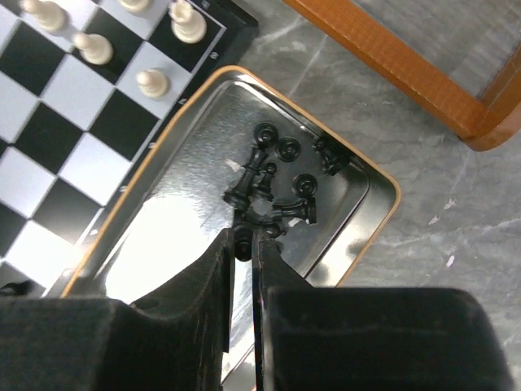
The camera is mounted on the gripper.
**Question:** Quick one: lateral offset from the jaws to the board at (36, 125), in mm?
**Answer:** Left: 125 mm

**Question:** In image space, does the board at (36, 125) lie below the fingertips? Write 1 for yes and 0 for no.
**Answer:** 0

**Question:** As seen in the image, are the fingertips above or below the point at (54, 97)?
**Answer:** Below

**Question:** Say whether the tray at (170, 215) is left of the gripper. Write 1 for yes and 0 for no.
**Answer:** 1

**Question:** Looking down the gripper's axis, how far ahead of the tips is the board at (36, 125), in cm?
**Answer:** 8.0 cm

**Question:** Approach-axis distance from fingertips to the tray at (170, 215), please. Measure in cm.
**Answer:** 5.5 cm

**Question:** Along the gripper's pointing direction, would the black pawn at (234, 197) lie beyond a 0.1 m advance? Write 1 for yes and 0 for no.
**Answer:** 0

